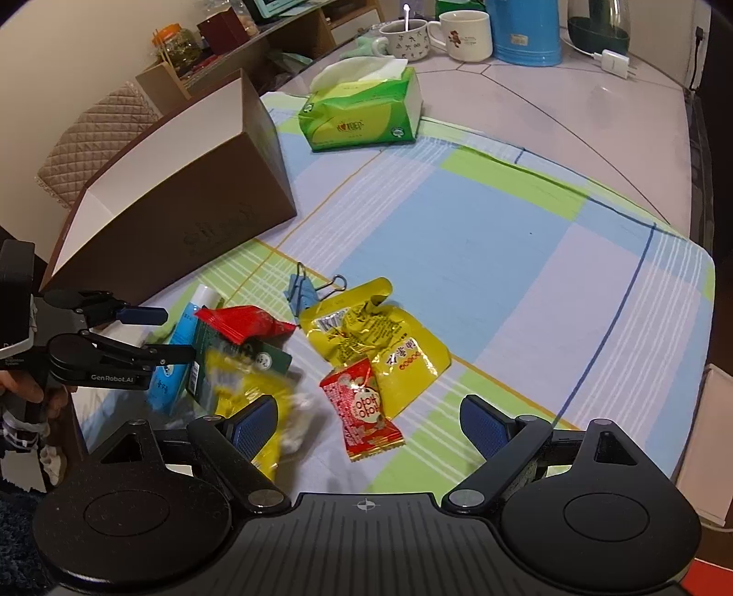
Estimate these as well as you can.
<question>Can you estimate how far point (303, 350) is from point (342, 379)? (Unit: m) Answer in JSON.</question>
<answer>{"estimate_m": 0.058}</answer>
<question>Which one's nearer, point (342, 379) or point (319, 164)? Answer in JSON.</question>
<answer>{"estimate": "point (342, 379)"}</answer>
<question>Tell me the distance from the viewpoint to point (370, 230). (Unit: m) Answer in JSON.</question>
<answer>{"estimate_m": 0.314}</answer>
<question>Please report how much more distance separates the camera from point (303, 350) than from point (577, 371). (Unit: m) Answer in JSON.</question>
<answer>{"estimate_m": 0.068}</answer>
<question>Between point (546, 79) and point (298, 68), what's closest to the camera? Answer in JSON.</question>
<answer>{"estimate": "point (546, 79)"}</answer>
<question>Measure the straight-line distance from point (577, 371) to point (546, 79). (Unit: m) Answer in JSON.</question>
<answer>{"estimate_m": 0.446}</answer>
